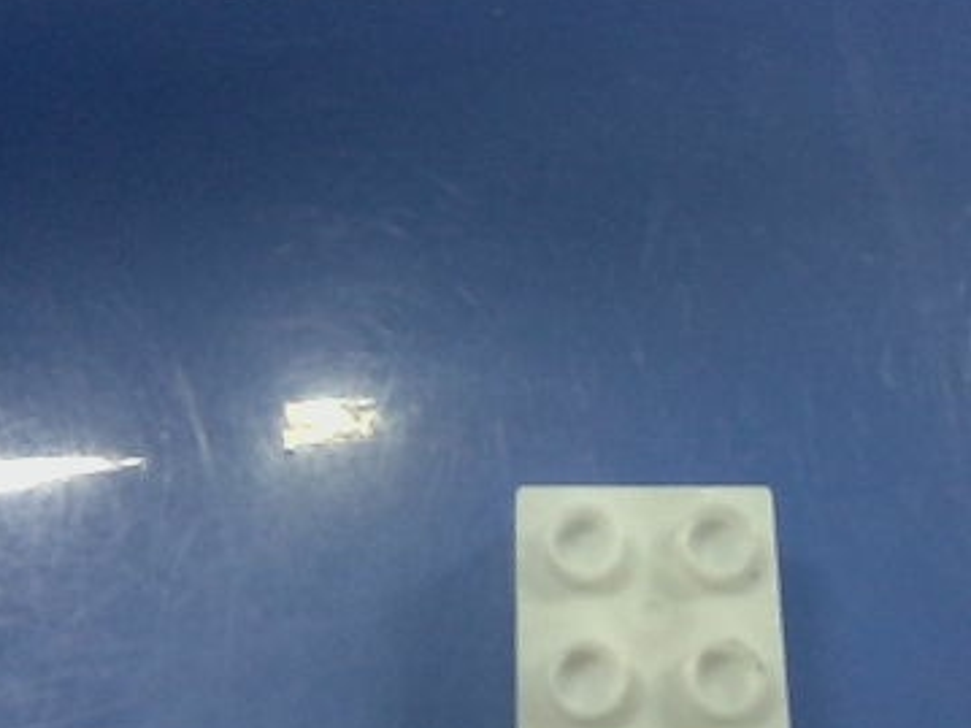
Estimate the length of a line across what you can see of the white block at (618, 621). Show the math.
True size: about 3.1 cm
Edge pixels: (517, 621), (780, 621)
Size in pixels = 780 - 517 = 263 px
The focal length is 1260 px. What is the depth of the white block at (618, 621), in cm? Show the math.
Depth = focal length * true size / size in pixels = 1260 * 3.1 / 263 = 14.9 cm
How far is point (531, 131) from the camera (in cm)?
19.4
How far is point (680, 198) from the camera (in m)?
0.192
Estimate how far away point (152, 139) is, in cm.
19.0
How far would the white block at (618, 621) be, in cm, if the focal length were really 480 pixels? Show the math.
Depth = focal length * true size / size in pixels = 480 * 3.1 / 263 = 5.7 cm
